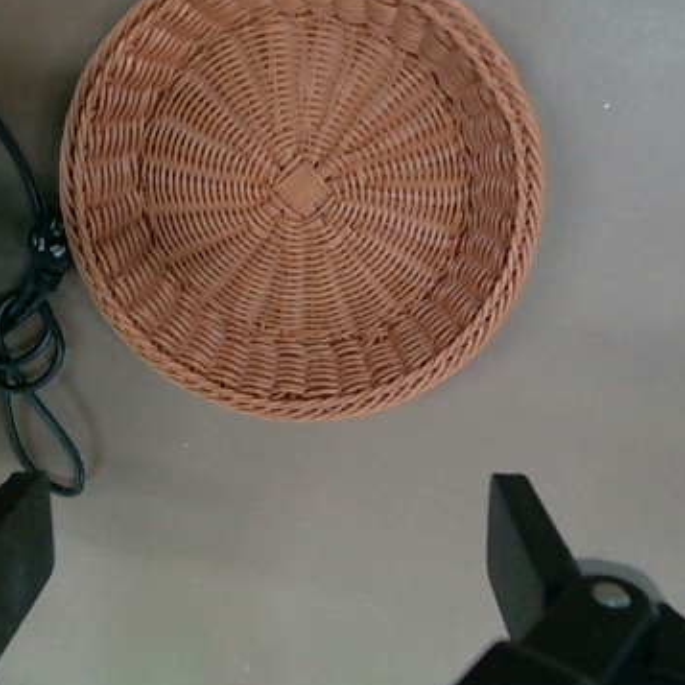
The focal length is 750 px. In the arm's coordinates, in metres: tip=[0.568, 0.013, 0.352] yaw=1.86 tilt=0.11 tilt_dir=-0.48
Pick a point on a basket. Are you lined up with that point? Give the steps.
Basket: at (302, 177)
Spot straight below the gripper: (348, 203)
Error right in the image: about -0.030 m
Error up in the image: about 0.017 m
Image right, in the arm's axes = (cos(yaw), sin(yaw)) = (cos(1.86), sin(1.86)) = (-0.285, 0.958)
Image up, in the arm's axes = (-sin(yaw), cos(yaw)) = (-0.958, -0.285)
Move = error right * image right + error up * image up = -0.030 * (-0.285, 0.958) + 0.017 * (-0.958, -0.285) = (-0.008, -0.034) m
New position = tip + move = (0.568, 0.013) + (-0.008, -0.034) = (0.560, -0.021) m
Length of the move = sqrt((-0.008)^2 + (-0.034)^2) = 0.035 m
Lined up (within 0.02 m)? 0.035 >= 0.02, so no
